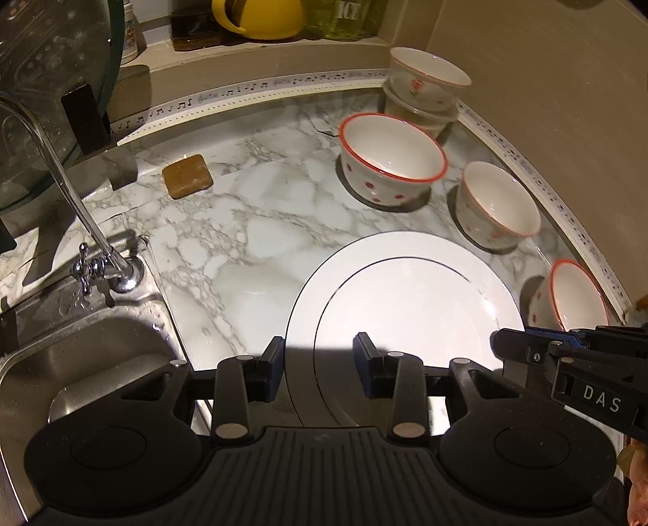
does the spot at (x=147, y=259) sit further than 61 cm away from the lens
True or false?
false
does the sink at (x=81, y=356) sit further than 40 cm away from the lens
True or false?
false
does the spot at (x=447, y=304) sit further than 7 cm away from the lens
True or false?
true
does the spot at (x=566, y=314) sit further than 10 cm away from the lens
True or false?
true
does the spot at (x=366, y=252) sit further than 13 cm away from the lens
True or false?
true
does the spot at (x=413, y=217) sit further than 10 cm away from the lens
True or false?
true
